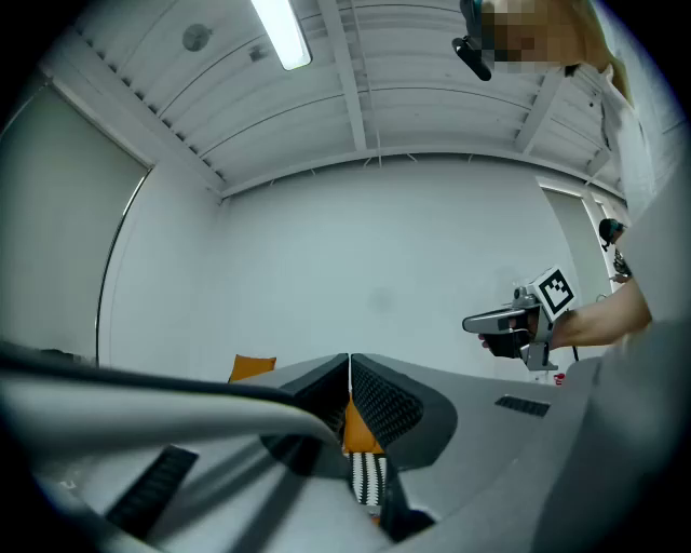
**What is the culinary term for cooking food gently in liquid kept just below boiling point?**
Simmering

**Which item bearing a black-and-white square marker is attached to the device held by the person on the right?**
A white cube bearing the marker is mounted on the handheld device.

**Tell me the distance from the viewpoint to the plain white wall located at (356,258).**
Depth: 1.30 m.

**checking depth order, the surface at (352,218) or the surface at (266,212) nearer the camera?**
The surface at (352,218) is nearer the lens.

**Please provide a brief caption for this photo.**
Fisheye gripper view of a white room

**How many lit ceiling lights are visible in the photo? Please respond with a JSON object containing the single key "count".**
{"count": 1}

